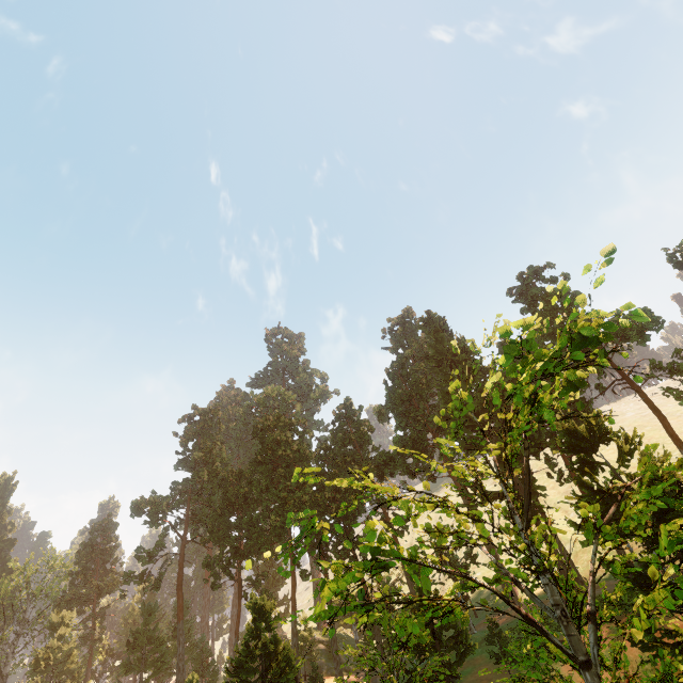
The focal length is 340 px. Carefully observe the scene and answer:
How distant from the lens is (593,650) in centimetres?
782

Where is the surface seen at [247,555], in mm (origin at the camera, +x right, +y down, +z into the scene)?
(-11106, 25160, 40156)

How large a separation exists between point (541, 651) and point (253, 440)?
207ft

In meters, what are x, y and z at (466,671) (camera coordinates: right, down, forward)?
(9.70, 25.54, 26.41)

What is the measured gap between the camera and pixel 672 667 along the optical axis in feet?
32.0

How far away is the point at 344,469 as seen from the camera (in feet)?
144

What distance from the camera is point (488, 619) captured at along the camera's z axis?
79.0ft

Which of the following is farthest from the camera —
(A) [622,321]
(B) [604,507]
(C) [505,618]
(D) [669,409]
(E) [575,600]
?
(D) [669,409]

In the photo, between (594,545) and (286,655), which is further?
(286,655)

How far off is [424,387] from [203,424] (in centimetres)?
3345

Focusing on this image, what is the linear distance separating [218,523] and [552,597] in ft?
137

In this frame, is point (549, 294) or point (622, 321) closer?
point (622, 321)

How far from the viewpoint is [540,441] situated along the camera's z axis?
36.2 m

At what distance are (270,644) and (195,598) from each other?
69767 mm

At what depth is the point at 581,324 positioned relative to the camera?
23.7 feet

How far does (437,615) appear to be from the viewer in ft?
28.1

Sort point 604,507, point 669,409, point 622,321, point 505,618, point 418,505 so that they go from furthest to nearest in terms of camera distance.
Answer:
point 669,409
point 505,618
point 604,507
point 418,505
point 622,321

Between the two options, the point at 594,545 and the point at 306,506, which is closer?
the point at 594,545

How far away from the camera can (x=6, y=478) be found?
2805 inches

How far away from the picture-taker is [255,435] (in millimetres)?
46188

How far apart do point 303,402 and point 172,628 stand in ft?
131

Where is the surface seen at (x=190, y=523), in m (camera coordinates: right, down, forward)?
(-20.20, 24.34, 45.69)

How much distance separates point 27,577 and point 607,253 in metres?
78.5
